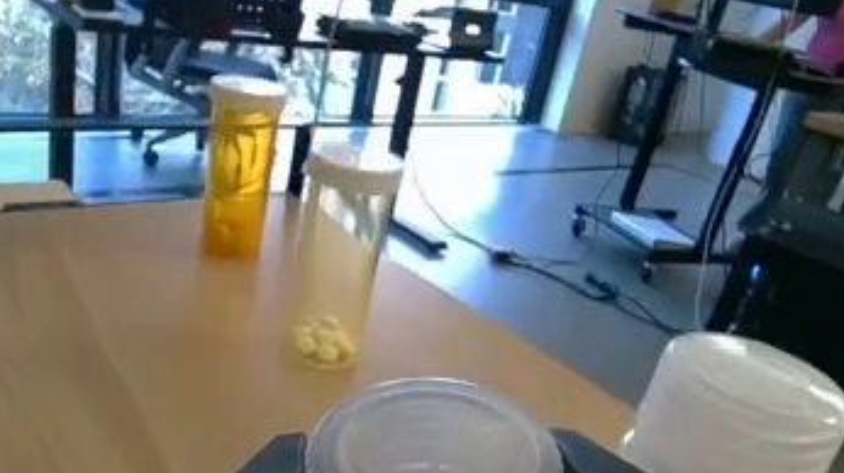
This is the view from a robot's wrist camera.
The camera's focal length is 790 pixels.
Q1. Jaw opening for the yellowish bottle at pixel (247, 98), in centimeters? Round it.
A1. 2 cm wide.

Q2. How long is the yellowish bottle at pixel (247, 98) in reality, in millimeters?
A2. 62 mm, roughly.

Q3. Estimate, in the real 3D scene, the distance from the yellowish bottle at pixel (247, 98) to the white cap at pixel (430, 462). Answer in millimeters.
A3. Best guess: 193 mm.

